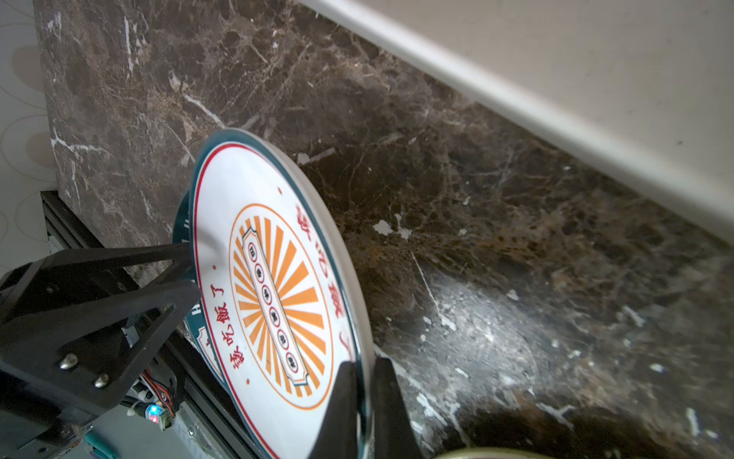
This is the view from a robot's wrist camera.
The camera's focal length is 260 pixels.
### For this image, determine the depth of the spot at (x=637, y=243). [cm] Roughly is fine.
9 cm.

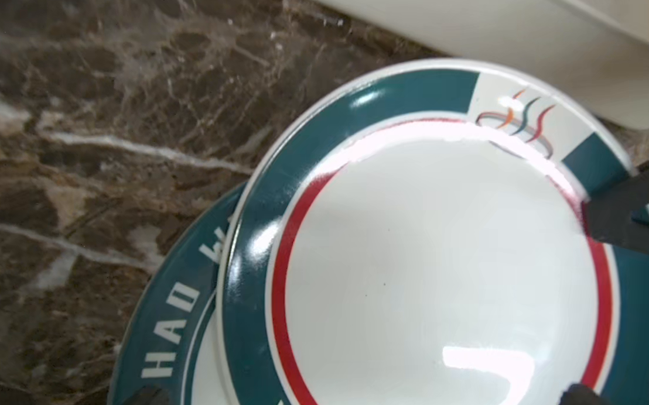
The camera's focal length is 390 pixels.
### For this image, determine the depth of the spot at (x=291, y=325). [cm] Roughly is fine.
16 cm.

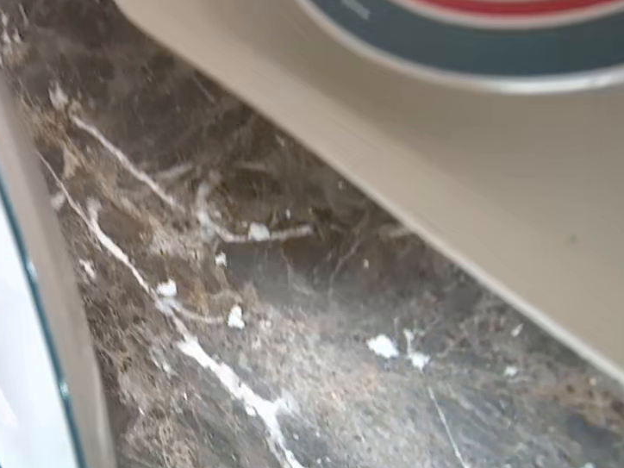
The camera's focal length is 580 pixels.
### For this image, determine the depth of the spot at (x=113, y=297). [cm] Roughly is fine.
30 cm.

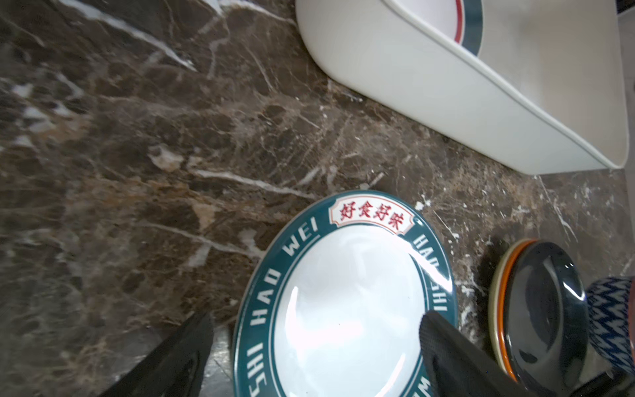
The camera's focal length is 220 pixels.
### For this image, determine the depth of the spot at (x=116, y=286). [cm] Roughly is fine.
11 cm.

